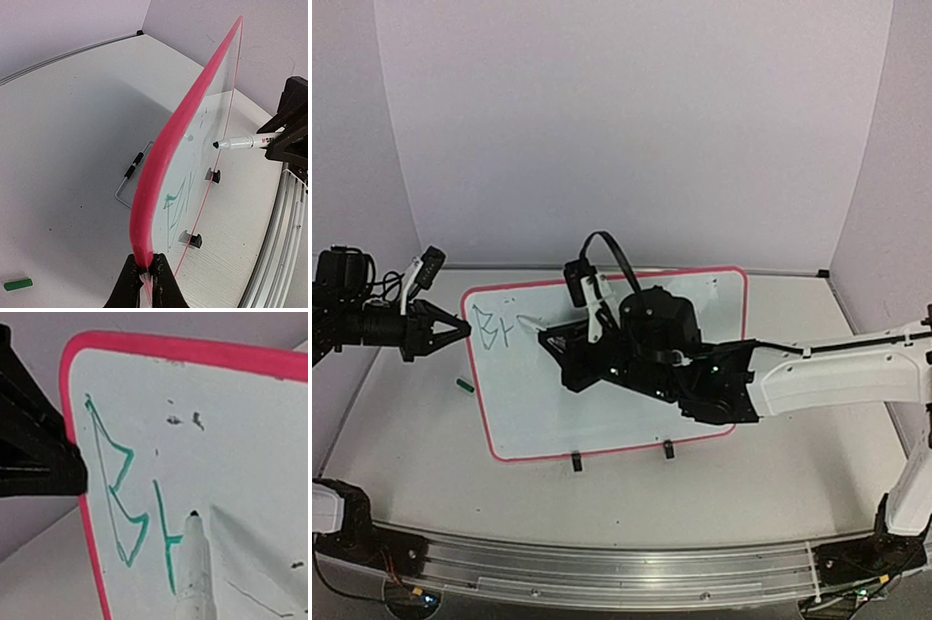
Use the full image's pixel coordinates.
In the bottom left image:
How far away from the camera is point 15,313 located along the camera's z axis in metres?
0.498

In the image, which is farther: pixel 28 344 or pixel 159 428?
pixel 28 344

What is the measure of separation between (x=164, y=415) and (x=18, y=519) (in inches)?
19.45

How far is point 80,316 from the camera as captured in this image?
1.763 feet

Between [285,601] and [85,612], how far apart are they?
36.8 cm

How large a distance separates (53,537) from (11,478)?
1.232 feet

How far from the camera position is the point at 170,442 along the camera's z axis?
0.465 ft

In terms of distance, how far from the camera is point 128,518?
179 mm

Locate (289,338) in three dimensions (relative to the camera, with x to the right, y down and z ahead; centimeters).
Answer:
(21.6, -20.6, 71.8)

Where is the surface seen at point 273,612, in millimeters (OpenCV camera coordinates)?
(34, 43, 130)

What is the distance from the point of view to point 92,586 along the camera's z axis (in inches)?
19.03

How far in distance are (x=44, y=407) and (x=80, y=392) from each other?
33 millimetres

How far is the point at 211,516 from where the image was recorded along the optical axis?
0.453ft

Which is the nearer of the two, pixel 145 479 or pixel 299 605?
pixel 299 605

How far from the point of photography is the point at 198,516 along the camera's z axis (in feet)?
0.439

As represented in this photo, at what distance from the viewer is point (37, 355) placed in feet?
1.734

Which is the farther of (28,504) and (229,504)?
(28,504)

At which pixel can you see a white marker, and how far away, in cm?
(193, 605), 10.4 cm
